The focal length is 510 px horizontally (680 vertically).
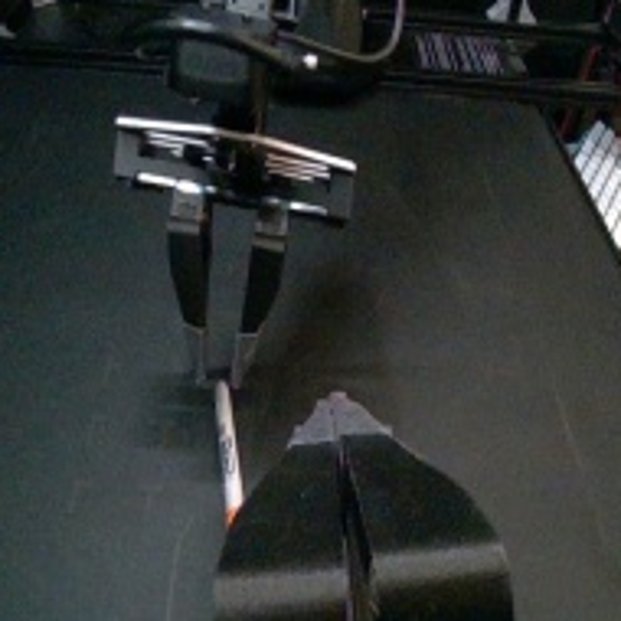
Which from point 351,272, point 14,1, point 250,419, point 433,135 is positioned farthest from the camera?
point 14,1

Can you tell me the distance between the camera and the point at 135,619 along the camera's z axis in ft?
0.955

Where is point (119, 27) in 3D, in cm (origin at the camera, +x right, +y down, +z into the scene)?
(-27.0, -29.9, 73.9)

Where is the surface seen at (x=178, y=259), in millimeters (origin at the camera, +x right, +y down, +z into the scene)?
(-80, -23, 312)

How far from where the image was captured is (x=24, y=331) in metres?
0.409

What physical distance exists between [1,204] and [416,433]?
42.1 cm

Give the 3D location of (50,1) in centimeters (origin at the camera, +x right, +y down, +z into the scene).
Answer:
(-38.6, -34.3, 77.8)

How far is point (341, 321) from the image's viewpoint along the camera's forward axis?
0.434 m

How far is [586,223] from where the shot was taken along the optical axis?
0.533m

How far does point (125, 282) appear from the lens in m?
0.446

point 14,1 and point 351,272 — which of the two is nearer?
point 351,272

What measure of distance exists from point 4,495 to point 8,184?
0.279 meters

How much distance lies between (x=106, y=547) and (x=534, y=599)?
0.268 meters

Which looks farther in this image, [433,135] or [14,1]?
[14,1]

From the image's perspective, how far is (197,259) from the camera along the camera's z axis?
31.1 cm

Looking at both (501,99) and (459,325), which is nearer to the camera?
(459,325)

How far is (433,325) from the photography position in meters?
0.438

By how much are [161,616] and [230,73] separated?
228mm

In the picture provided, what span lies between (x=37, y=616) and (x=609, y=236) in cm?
55.3

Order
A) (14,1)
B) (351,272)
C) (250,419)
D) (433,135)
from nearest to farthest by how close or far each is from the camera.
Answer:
(250,419) < (351,272) < (433,135) < (14,1)

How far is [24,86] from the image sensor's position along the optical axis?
62.7 centimetres

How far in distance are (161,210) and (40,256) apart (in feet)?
0.367

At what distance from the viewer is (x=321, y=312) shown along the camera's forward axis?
43.9 centimetres
